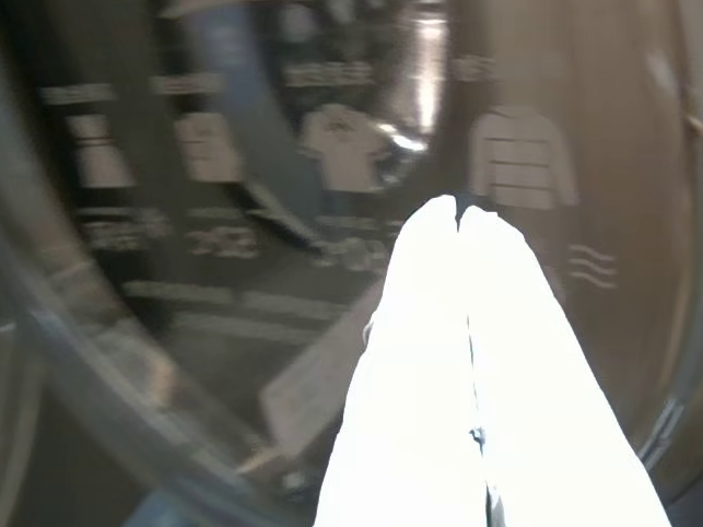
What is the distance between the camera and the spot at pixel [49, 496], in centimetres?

It's about 53.1 cm away.

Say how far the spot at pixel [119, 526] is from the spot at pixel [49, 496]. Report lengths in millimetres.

Around 76 mm, point to point.

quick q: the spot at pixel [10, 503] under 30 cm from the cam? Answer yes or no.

No

